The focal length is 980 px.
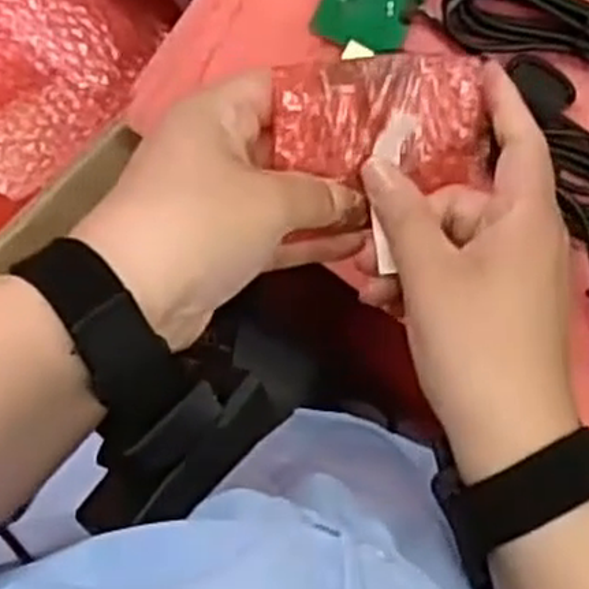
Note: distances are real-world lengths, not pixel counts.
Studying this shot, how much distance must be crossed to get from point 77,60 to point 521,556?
0.468m

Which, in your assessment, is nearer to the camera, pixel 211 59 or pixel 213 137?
pixel 213 137

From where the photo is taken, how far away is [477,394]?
0.348m

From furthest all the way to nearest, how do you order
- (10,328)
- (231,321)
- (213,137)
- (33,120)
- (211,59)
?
(231,321)
(33,120)
(211,59)
(213,137)
(10,328)

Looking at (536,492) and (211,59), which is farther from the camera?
(211,59)

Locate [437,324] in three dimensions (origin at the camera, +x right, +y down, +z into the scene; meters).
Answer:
(0.052, 0.011, 0.354)

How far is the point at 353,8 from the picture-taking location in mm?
482

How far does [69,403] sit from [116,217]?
0.060 metres

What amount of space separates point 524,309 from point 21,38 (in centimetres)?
45.7

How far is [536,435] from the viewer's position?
34.7cm

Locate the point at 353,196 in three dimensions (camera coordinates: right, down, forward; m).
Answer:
(0.024, -0.040, 0.393)

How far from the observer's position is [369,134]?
1.265ft

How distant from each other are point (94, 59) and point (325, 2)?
24.3 cm

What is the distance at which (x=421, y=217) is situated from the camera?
14.67 inches

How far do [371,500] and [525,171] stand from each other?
0.151 m

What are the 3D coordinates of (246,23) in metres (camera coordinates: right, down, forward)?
(-0.024, -0.137, 0.490)

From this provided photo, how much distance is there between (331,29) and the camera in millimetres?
487

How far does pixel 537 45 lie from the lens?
470 millimetres

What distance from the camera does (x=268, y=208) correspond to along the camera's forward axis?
331 millimetres

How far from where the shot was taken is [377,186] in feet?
1.263

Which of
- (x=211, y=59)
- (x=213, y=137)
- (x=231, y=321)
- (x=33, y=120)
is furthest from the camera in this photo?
(x=231, y=321)

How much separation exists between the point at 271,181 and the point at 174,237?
0.135 ft
